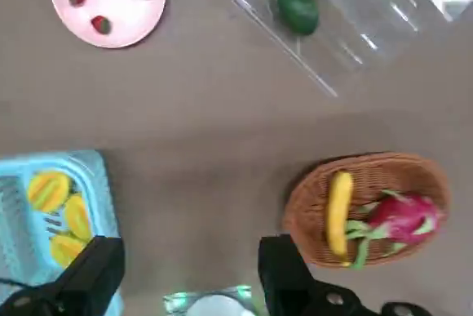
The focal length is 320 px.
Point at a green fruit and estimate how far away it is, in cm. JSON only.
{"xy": [296, 6], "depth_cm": 51.4}
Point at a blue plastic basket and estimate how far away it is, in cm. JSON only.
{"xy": [1, 237], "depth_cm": 55.8}
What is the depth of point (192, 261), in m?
0.712
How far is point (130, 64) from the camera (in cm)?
59.8
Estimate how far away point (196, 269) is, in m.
0.718
